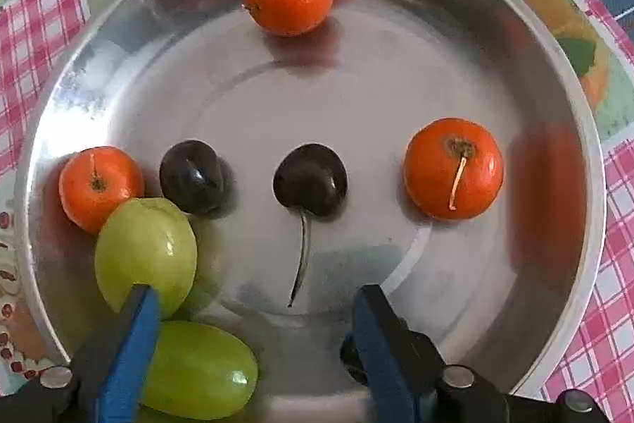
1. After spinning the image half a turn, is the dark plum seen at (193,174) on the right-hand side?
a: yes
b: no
a
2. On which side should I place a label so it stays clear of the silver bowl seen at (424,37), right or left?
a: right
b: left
b
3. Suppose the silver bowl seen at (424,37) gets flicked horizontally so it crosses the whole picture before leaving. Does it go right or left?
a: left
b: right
a
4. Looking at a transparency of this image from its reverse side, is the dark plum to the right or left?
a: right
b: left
a
